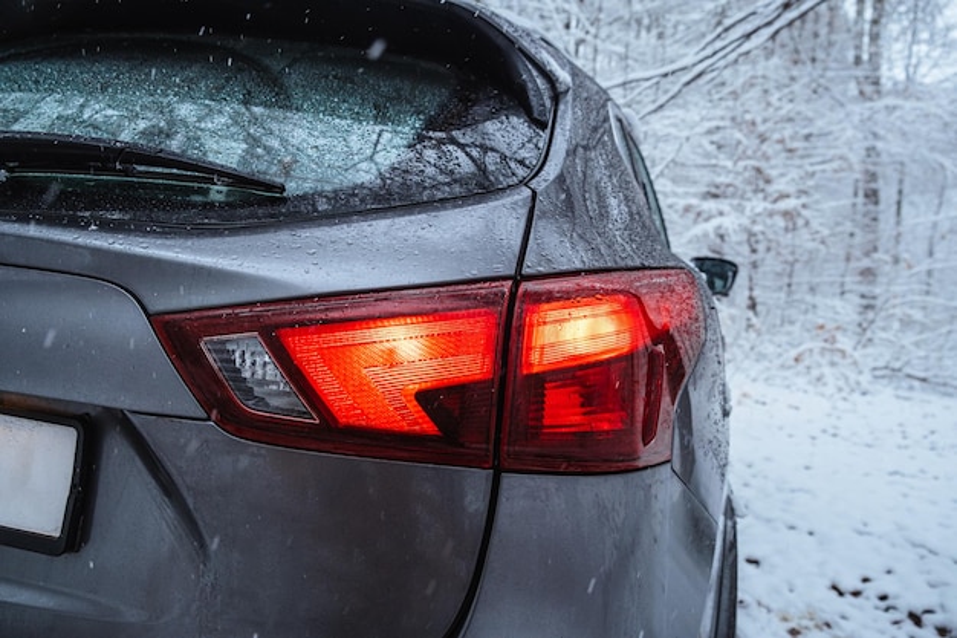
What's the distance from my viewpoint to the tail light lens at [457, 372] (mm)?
761 millimetres.

